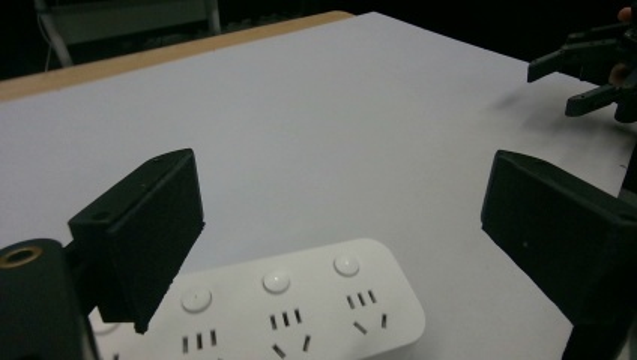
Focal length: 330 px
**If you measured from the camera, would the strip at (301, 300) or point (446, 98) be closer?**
the strip at (301, 300)

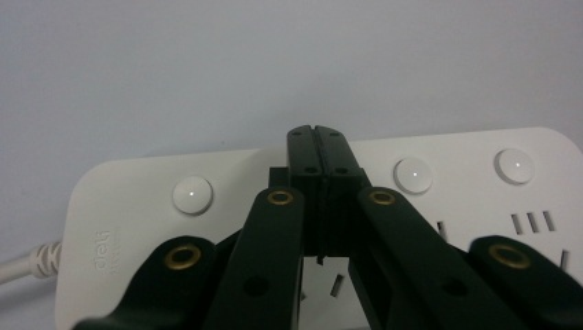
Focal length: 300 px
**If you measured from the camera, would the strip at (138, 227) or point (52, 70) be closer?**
the strip at (138, 227)

